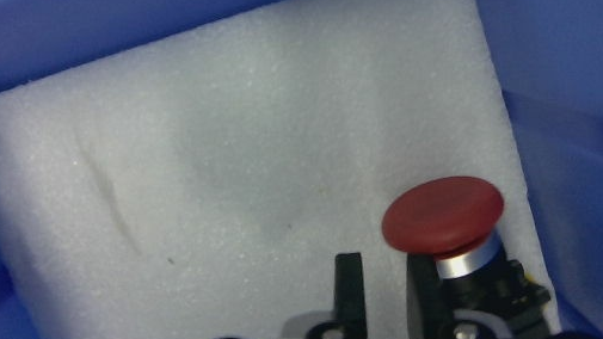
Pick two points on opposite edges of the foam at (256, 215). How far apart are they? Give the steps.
True size ≈ 17.3 cm
Endpoints: (18, 290), (512, 136)
Size in pixels = √((512 - 18)² + (290 - 136)²) = 517 px
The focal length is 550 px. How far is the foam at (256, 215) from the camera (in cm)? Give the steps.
Depth = focal length · true size / size in pixels = 550 · 17.3 / 517 = 18.4 cm
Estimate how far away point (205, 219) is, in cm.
18.5
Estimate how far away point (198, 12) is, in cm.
17.2
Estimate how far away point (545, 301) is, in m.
0.18
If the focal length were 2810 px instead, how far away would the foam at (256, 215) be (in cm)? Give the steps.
Depth = focal length · true size / size in pixels = 2810 · 17.3 / 517 = 94.0 cm
